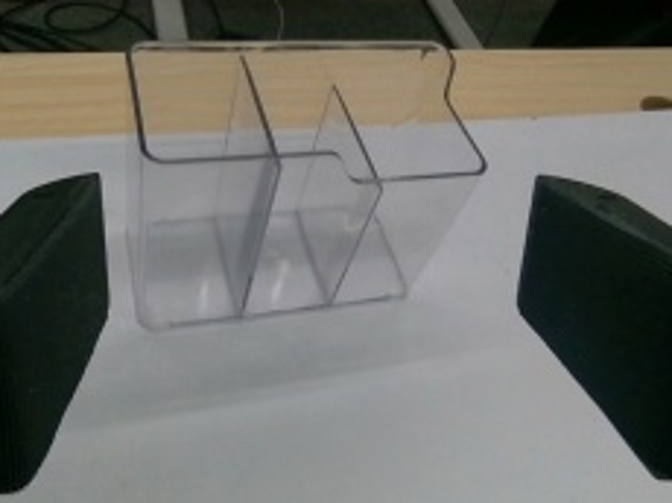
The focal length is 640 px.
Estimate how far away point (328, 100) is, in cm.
26.8
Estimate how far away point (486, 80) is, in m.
0.464
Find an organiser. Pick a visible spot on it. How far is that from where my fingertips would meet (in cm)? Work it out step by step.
Where the fingertips would meet: at (331, 222), depth ≈ 11.2 cm
Organiser: at (308, 162), depth ≈ 20.5 cm
Forward = object depth − fingertip depth = 20.5 − 11.2 = 9.3 cm
Right of the fingertips ≈ 0.1 cm
Down from the fingertips ≈ -1.8 cm
Total distance = √(forward² + right² + down²) = √(9.3² + 0.1² + (-1.8)²) = 9.5 cm
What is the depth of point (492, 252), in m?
0.330
